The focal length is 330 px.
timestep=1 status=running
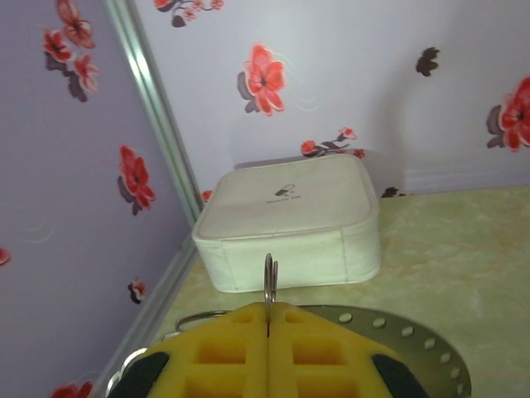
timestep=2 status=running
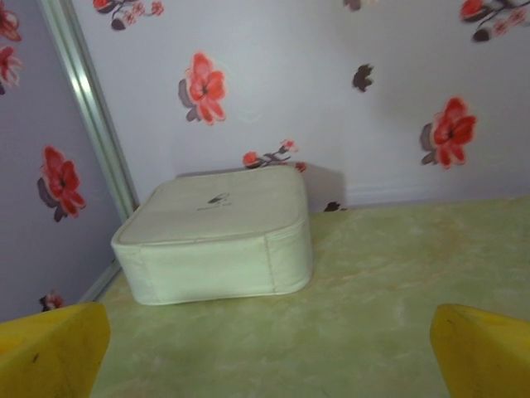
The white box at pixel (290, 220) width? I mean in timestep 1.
24.9 centimetres.
